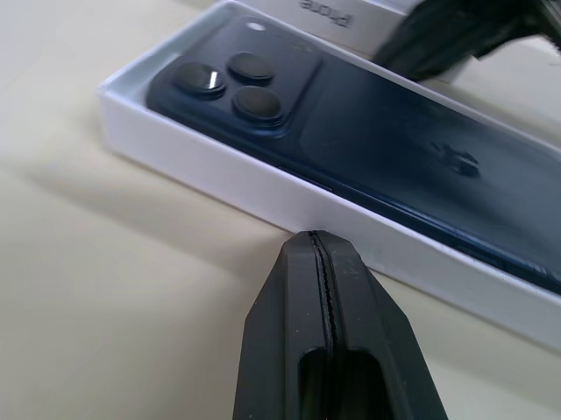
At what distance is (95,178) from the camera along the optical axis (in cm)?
10.1

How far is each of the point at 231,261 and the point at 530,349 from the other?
9.4 cm

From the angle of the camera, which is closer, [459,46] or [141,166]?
[141,166]

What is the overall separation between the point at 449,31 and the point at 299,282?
0.137 m

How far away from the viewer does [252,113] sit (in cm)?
9.3

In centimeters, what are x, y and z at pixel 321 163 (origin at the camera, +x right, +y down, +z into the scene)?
(1.1, -1.3, 9.3)

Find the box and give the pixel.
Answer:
[263,195]

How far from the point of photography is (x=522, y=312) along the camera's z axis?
9.7 centimetres

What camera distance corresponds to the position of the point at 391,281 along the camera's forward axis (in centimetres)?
10.5

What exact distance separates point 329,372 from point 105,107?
8.5 cm

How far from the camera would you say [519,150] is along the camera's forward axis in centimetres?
13.6

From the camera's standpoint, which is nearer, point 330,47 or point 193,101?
point 193,101

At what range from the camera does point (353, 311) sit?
0.061 m

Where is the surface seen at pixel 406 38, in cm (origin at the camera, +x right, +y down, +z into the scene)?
(5.7, -7.9, 15.6)

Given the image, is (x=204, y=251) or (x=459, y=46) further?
(x=459, y=46)

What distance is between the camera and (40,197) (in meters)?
0.093

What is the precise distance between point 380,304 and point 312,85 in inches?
3.15

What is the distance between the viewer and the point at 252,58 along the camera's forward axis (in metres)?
0.111
